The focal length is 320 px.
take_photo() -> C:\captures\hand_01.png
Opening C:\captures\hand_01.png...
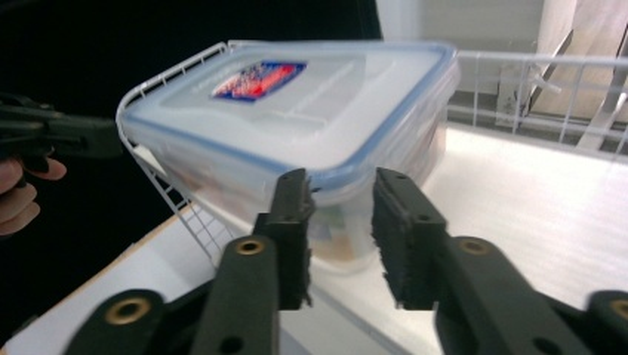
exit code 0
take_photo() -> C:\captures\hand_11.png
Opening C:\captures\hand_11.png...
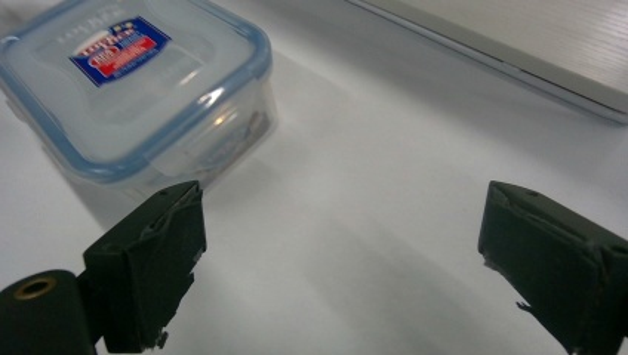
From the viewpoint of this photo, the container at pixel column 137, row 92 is 126 mm away.
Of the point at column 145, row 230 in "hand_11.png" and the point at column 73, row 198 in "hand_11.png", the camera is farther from the point at column 73, row 198 in "hand_11.png".
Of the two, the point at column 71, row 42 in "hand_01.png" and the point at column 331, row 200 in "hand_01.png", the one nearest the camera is the point at column 331, row 200 in "hand_01.png".
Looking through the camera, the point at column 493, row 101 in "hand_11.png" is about 170 mm away.
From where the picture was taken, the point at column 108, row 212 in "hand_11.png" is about 161 mm away.
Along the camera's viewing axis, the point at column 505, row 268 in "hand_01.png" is 62 mm out.
